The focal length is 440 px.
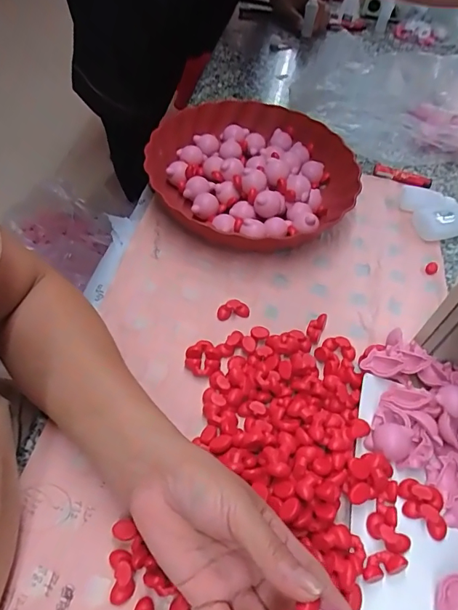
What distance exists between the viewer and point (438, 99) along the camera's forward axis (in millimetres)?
609

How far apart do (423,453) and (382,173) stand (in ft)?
1.256

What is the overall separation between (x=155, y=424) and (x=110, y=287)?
0.629ft

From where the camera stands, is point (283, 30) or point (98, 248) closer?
point (283, 30)

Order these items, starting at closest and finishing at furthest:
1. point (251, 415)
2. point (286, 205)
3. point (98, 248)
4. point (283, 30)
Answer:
point (251, 415), point (286, 205), point (283, 30), point (98, 248)

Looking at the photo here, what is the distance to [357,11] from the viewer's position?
0.979 metres

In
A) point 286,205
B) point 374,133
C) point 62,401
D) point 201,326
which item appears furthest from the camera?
point 374,133

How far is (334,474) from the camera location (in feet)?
1.079

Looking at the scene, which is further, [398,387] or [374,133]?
[374,133]

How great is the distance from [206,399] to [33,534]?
160 mm

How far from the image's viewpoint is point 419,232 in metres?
0.524

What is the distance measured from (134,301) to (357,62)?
0.527m

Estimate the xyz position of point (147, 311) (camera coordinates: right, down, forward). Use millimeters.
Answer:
(-79, 7, 431)

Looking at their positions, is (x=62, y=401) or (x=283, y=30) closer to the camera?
(x=62, y=401)

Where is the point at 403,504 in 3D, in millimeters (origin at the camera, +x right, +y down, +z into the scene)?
(132, 150, 332)

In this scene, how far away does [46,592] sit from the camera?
11.55 inches

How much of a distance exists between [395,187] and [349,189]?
0.294 feet

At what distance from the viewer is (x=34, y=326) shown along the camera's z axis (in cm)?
33.7

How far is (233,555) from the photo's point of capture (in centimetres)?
27.4

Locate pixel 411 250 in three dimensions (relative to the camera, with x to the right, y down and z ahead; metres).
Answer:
(0.211, -0.062, 0.508)

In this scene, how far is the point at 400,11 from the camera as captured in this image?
875mm

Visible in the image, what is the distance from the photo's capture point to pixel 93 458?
310mm

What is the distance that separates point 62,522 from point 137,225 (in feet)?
1.020
